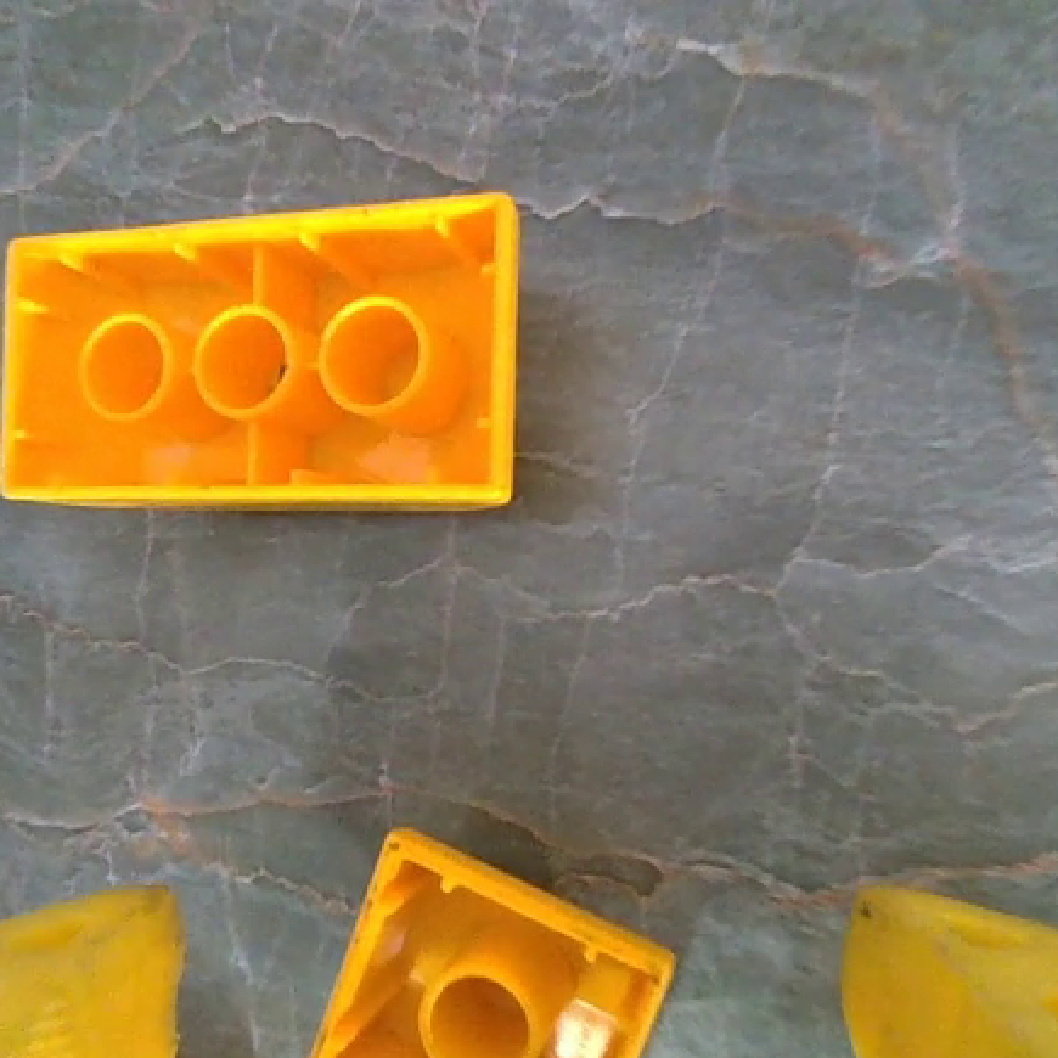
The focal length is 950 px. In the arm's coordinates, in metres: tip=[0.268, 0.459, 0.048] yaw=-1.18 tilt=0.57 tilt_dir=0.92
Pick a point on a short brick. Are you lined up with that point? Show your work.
Short brick: pixel (477, 1022)
Going straight down, the gripper lands at: (534, 912)
Offset right in the picture ≈ -0.007 m
Offset up in the picture ≈ -0.013 m
Picture right, in the arm's axes = (cos(yaw), sin(yaw)) = (cos(-1.18), sin(-1.18)) = (0.381, -0.925)
Picture up, in the arm's axes = (-sin(yaw), cos(yaw)) = (0.925, 0.381)
Move = offset right × picture right + offset up × picture up = -0.007 × (0.381, -0.925) + (-0.013) × (0.925, 0.381) = (-0.015, 0.002) m
Target = tip + move = (0.268, 0.459) + (-0.015, 0.002) = (0.253, 0.461) m
Length of the move = √((-0.015)² + 0.002²) = 0.015 m
Lined up (within 0.02 m)? 0.015 < 0.02, so yes
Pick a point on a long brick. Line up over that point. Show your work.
Long brick: pixel (259, 353)
Going straight down, the gripper lands at: (534, 912)
Offset right in the picture ≈ -0.033 m
Offset up in the picture ≈ 0.061 m
Picture right, in the arm's axes = (cos(yaw), sin(yaw)) = (cos(-1.18), sin(-1.18)) = (0.381, -0.925)
Picture up, in the arm's axes = (-sin(yaw), cos(yaw)) = (0.925, 0.381)
Move = offset right × picture right + offset up × picture up = -0.033 × (0.381, -0.925) + 0.061 × (0.925, 0.381) = (0.044, 0.054) m
Target = tip + move = (0.268, 0.459) + (0.044, 0.054) = (0.312, 0.513) m
Length of the move = √(0.044² + 0.054²) = 0.070 m
Already lined up (within 0.02 m)? 0.070 ≥ 0.02, so no
